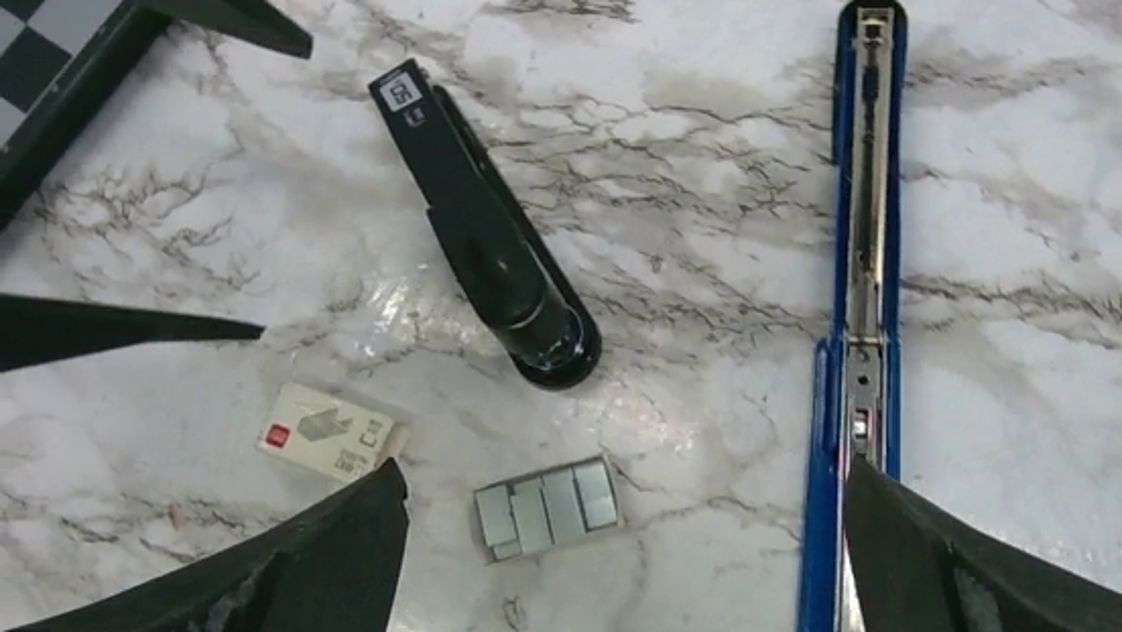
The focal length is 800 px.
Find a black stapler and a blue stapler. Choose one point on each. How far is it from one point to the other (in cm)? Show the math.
Black stapler: at (484, 230), depth: about 28.0 cm
Blue stapler: at (864, 364), depth: about 28.5 cm
Offset in the image plane: about 14.2 cm
Depth offset = 28.5 - 28.0 = 0.5 cm
Total distance = sqrt(offset in the image plane^2 + depth offset^2) = sqrt(14.2^2 + 0.5^2) = 14.2 cm
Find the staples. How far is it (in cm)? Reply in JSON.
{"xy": [545, 509], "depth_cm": 30.4}
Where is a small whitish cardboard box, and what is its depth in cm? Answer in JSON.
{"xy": [326, 431], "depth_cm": 31.8}
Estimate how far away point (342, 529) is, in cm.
12.1
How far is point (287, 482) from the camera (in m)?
0.333
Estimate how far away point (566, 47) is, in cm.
36.1
